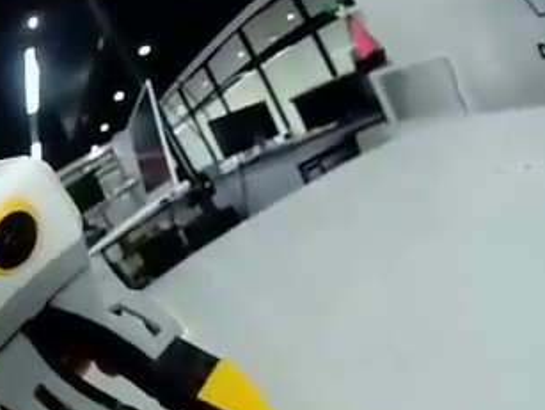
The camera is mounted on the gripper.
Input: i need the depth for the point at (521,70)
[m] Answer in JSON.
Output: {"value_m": 1.882}
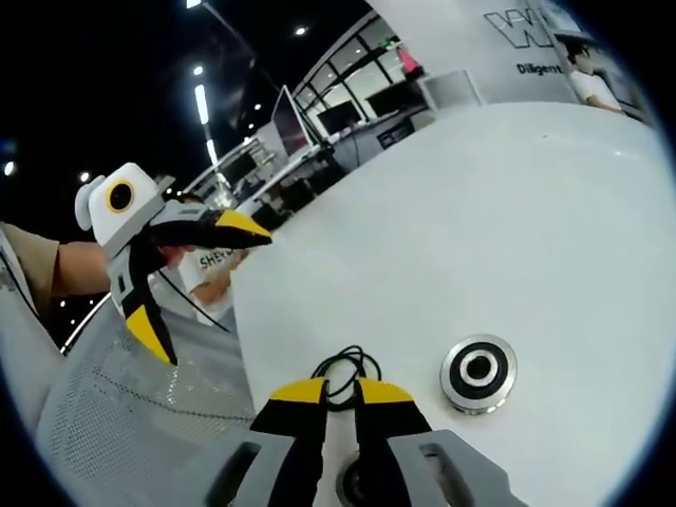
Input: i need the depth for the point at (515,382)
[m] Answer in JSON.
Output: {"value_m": 0.081}
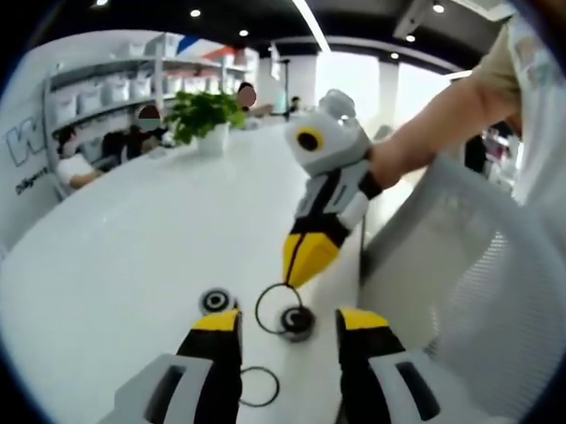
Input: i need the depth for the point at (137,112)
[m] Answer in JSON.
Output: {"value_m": 1.837}
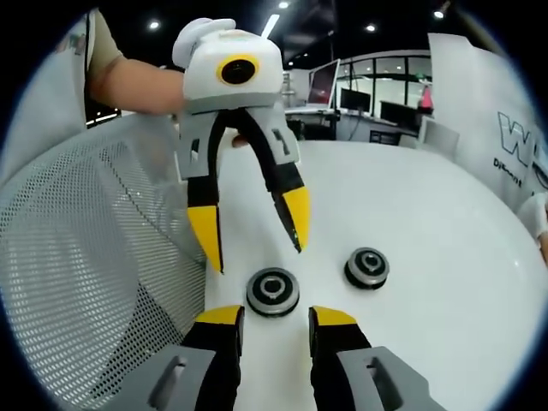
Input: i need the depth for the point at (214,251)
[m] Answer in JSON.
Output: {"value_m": 0.118}
